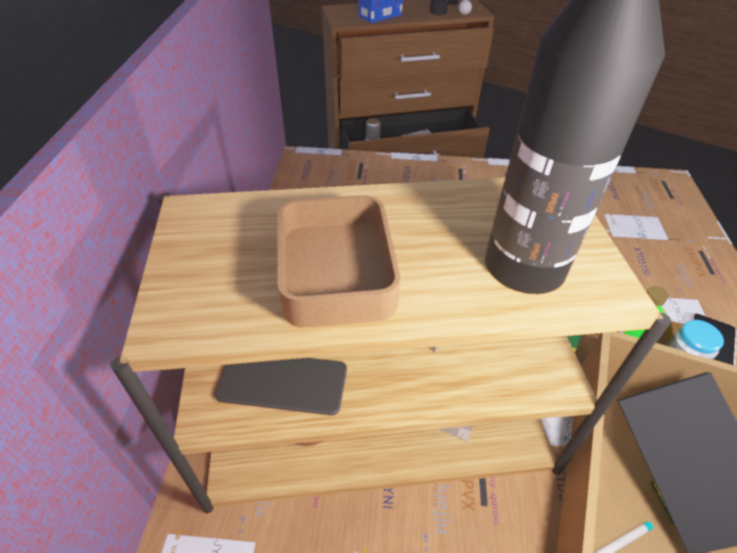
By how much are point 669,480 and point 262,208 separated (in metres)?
0.64

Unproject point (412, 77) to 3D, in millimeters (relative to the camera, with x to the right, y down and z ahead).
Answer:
(157, -714, 1802)

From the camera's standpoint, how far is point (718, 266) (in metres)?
1.07

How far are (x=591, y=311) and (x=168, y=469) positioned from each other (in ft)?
2.08

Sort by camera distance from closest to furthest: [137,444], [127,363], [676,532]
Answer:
1. [127,363]
2. [137,444]
3. [676,532]

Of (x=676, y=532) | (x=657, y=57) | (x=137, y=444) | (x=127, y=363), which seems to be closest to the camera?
(x=657, y=57)

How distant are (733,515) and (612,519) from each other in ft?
0.48

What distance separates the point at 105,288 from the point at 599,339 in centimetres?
71.0

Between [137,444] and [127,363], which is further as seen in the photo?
[137,444]

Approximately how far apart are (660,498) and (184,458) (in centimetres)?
66.2

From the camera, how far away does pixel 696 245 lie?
43.79 inches

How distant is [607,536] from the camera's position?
0.69m

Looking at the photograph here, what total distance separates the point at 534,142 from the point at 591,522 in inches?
18.17

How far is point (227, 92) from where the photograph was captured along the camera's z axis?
2.921 ft

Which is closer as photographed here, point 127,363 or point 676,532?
point 127,363

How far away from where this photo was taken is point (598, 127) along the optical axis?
14.77 inches

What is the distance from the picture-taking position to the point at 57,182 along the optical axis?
18.31 inches

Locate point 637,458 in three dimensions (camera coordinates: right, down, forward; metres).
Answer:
(0.415, 0.280, 0.771)

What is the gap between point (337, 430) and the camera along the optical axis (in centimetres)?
59.4

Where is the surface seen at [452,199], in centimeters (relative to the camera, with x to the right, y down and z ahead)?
(10.4, -9.5, 61.8)

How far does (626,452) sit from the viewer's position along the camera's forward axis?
30.64 inches

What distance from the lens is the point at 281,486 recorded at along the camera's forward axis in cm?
72.2
